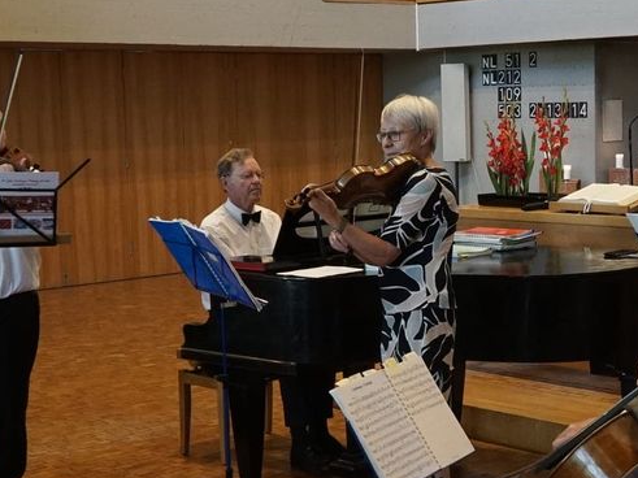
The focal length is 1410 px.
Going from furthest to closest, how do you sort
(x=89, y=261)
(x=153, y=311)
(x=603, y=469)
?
(x=89, y=261), (x=153, y=311), (x=603, y=469)

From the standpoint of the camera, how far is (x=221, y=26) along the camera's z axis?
12181 mm

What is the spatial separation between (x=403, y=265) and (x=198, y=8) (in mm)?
7888

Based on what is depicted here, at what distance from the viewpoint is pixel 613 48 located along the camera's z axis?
1315 centimetres

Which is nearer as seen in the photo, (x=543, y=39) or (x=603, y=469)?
(x=603, y=469)

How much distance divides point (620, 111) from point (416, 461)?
10.4 m

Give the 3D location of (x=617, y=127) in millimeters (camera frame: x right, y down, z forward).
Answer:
(2811, -1048, 13219)

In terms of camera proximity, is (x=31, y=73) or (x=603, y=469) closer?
(x=603, y=469)

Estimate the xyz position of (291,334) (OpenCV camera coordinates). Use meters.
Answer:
(-0.10, 0.34, 5.07)

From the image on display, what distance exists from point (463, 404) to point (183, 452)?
1312 millimetres

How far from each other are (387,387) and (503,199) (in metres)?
3.47

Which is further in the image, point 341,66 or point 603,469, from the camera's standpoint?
point 341,66

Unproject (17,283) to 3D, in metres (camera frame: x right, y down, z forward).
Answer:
(-1.08, 0.16, 5.18)

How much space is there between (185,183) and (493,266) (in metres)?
8.21

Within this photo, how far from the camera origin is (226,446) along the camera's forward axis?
4.75 m

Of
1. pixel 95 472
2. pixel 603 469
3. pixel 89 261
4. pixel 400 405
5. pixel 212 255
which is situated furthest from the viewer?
pixel 89 261

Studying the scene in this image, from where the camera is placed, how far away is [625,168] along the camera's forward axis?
43.4 feet

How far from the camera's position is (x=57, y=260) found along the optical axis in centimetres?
1257

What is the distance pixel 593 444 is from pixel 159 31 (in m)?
9.37

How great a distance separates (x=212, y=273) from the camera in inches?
172

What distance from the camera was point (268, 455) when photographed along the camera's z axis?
636 centimetres

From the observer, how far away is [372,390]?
340 centimetres

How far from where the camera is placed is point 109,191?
12.9 metres
